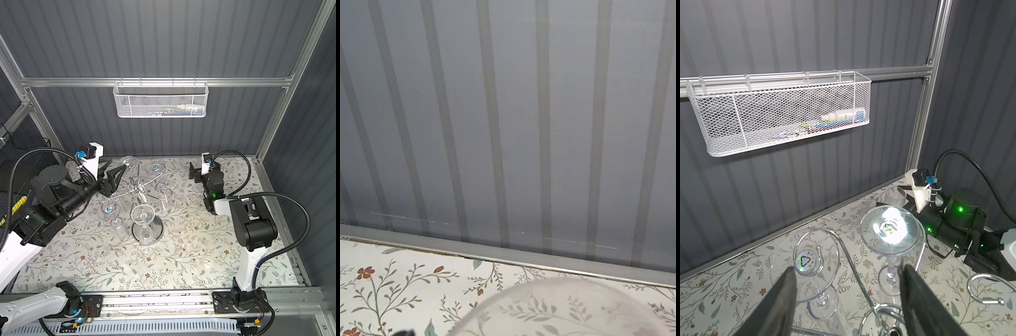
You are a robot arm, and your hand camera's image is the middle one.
Operator: Range to the point at (541, 19)? Tell me briefly.
Robot: 29 centimetres, roughly.
Operator: How far is the point at (476, 291) from me, looking through this camera? Tell me briefly.
Robot: 35 centimetres, roughly.
Operator: Is the point at (481, 57) out past 20 centimetres from the camera? Answer yes or no.
Robot: yes
Operator: Distance of the point at (587, 70) from the lens? Tell me briefly.
Robot: It's about 30 centimetres away.
Operator: I need the actual distance from the point at (481, 57) to the point at (476, 291), not the on-screen one. Tell me briefly.
Robot: They're about 23 centimetres apart.
Operator: Could you check which is nearer to the camera, the point at (506, 260) or the point at (641, 149)? Tell me briefly.
Robot: It looks like the point at (641, 149) is nearer.
Operator: Compute the depth of the point at (439, 315) in camera coordinates. Tell me briefly.
Robot: It's roughly 34 centimetres from the lens.
